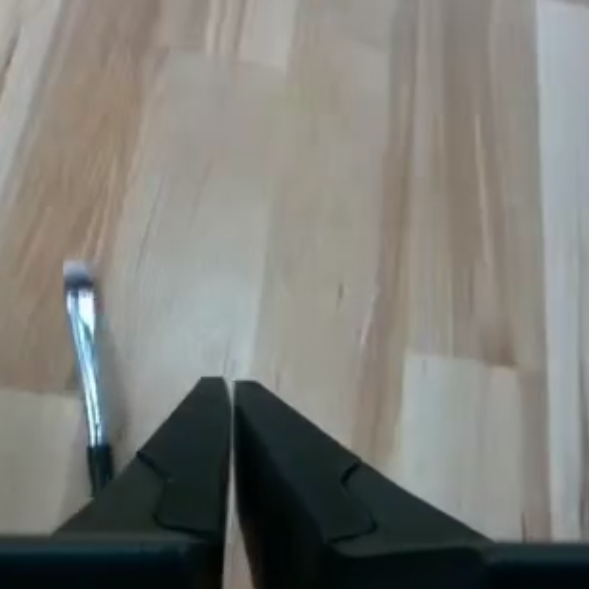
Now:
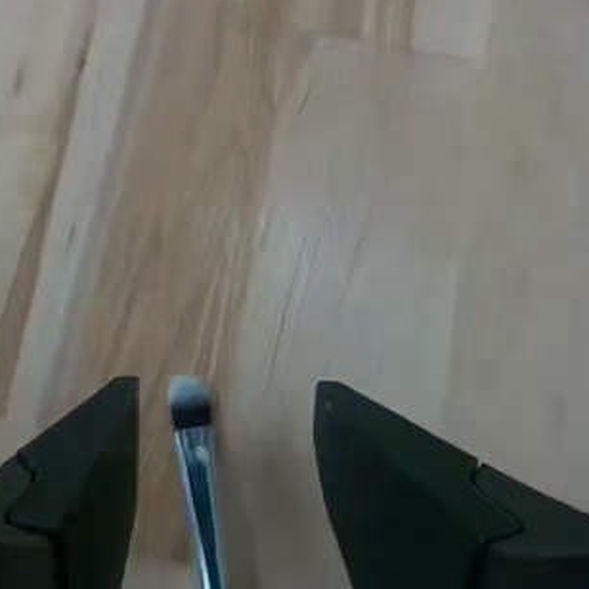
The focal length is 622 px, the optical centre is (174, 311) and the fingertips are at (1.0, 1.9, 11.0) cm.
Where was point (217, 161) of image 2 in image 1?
[102, 127]
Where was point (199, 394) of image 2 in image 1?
[86, 273]
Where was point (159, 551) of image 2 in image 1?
[57, 386]
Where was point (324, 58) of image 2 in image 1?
[178, 64]
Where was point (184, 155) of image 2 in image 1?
[79, 123]
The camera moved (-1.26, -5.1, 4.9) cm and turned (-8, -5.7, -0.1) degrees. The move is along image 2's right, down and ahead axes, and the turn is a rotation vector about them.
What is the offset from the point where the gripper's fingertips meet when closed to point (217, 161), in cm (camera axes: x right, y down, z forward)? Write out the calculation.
In image 1: (102, 127)
Lens distortion: small
Without the rotation = (102, 127) rotated by (8, 5.7, 0.1) degrees = (163, 29)
Shift in y = 29 - 161 = -132 px
Pixels from centre = 29 - 311 = -282 px
Depth = (focal length × move down - pixels from centre × move ahead) / shift = (622 × (-5.1) - (-282) × 4.9) / (-132) = (-3172.2 - (-1381.8)) / (-132) = -1790.4 / (-132) = 13.6 cm
Right of the camera = (x - centre x) × depth / focal length = (217 - 174) × 13.6 / 622 = 0.9 cm
Down from the camera = (y - centre y) × depth / focal length = (161 - 311) × 13.6 / 622 = -3.3 cm
From the fingertips = (right, down, depth) - fingertips = (0.9, -3.3, 13.6) - (1.0, 1.9, 11.0) = (-0.1, -5.2, 2.6) cm
Would closing now pinch that exact spot? no
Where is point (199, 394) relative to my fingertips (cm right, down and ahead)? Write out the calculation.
In image 1: (86, 273)
Lens distortion: small
Without the rotation = (86, 273) rotated by (8, 5.7, 0.1) degrees = (148, 185)
Shift in y = 185 - 394 = -209 px
Pixels from centre = 185 - 311 = -126 px
Depth = (focal length × move down - pixels from centre × move ahead) / shift = (622 × (-5.1) - (-126) × 4.9) / (-209) = (-3172.2 - (-617.4)) / (-209) = -2554.8 / (-209) = 12.2 cm
Right of the camera = (x - centre x) × depth / focal length = (199 - 174) × 12.2 / 622 = 0.5 cm
Down from the camera = (y - centre y) × depth / focal length = (394 - 311) × 12.2 / 622 = 1.6 cm
From the fingertips = (right, down, depth) - fingertips = (0.5, 1.6, 12.2) - (1.0, 1.9, 11.0) = (-0.5, -0.3, 1.2) cm
Would closing now pinch that exact spot? maybe
